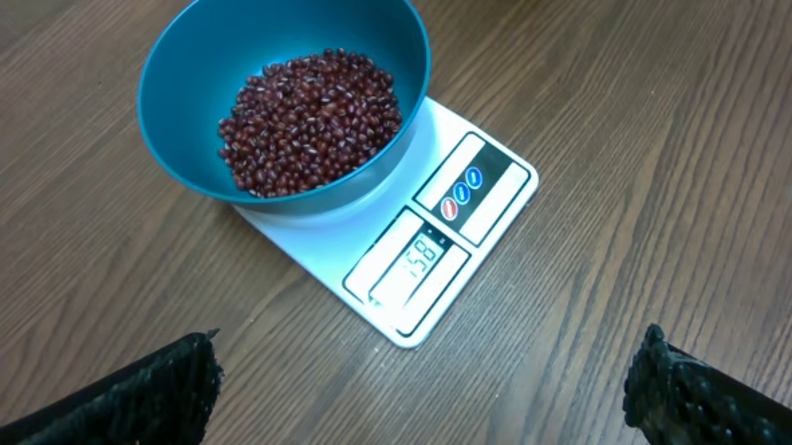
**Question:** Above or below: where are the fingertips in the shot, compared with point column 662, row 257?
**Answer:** below

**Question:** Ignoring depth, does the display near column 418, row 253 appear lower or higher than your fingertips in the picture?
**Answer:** higher

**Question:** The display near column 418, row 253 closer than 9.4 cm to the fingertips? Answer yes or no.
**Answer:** no

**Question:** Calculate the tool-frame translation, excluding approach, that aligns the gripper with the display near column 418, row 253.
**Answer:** left by 0.7 cm, then down by 8.0 cm

